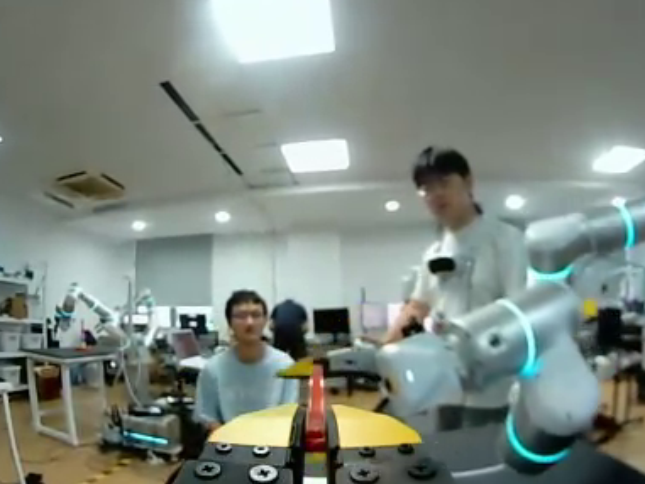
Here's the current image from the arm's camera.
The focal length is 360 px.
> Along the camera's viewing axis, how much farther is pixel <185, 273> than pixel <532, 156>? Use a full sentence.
Relative to the camera, pixel <185, 273> is deeper than pixel <532, 156> by 194 cm.
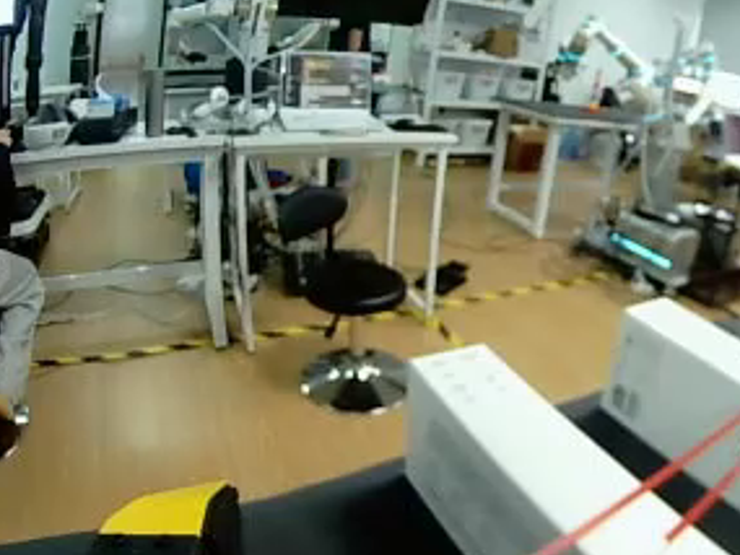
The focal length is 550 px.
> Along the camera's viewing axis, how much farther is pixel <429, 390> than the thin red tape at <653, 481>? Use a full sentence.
Relative to the camera, pixel <429, 390> is deeper than the thin red tape at <653, 481> by 9 cm.
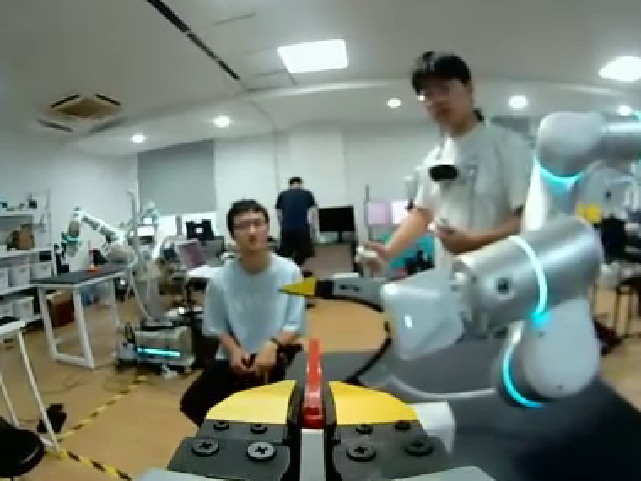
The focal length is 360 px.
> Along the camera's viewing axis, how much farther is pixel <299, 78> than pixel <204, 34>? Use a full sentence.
Relative to the camera, pixel <299, 78> is deeper than pixel <204, 34> by 127 cm.
